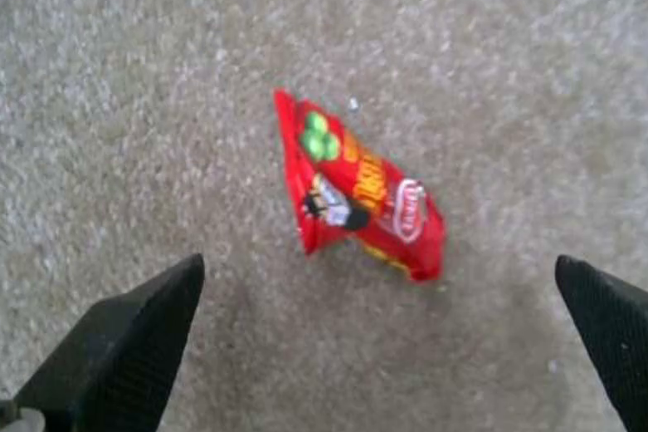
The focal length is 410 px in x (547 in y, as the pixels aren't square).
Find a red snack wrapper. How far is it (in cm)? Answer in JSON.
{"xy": [348, 190], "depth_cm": 14.4}
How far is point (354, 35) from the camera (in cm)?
15.8
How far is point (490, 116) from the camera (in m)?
0.170
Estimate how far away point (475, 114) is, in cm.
16.9
